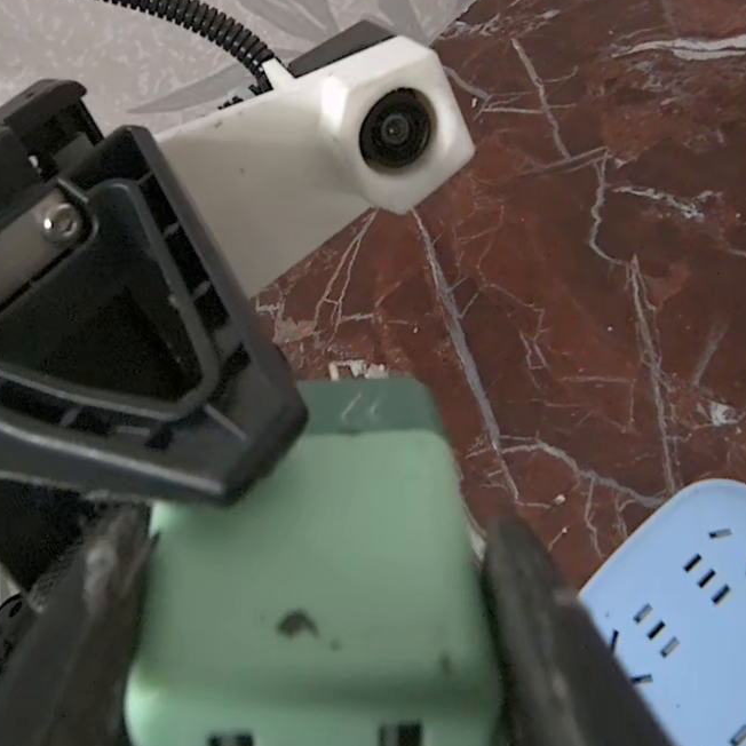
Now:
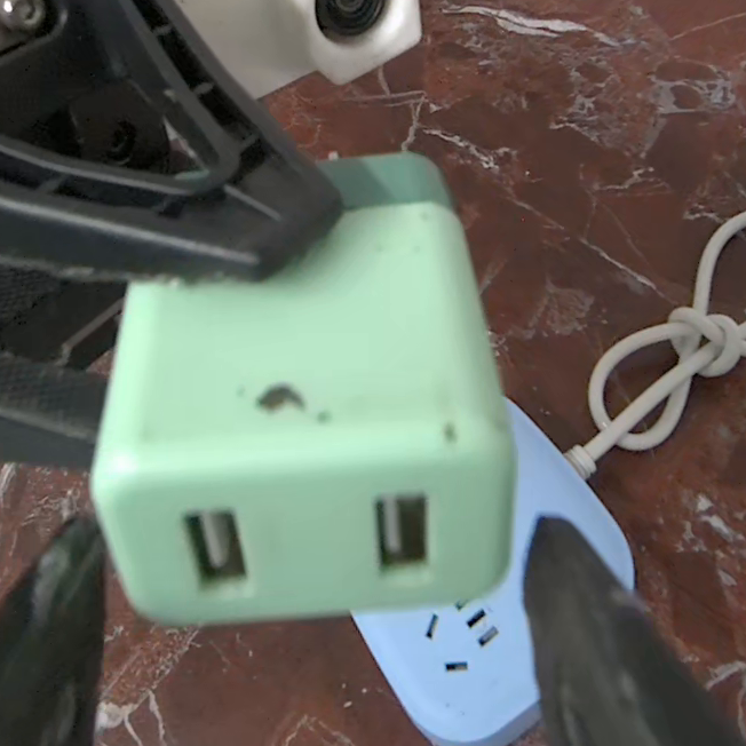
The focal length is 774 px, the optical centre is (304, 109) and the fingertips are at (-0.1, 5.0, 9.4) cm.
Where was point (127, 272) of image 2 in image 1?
[136, 495]
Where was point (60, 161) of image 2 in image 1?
[76, 390]
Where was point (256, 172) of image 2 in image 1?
[244, 378]
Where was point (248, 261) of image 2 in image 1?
[216, 490]
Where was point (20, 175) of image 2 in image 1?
[48, 407]
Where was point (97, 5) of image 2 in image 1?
[121, 209]
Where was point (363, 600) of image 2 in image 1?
out of view
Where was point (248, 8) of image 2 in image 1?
[304, 161]
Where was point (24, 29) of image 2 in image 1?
[67, 239]
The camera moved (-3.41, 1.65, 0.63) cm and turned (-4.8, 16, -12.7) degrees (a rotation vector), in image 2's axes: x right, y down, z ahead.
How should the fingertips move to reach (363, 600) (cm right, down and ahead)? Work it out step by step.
Match in image 1: out of view, so can't triangulate
Estimated depth ≈ 7.8 cm
Right of the camera ≈ 0.6 cm
Down from the camera ≈ 4.6 cm
Offset = (right, down, depth) − fingertips = (0.6, 4.6, 7.8) − (-0.1, 5.0, 9.4) = (0.7, -0.4, -1.6) cm
If I closed now, would that point be between the fingertips? maybe
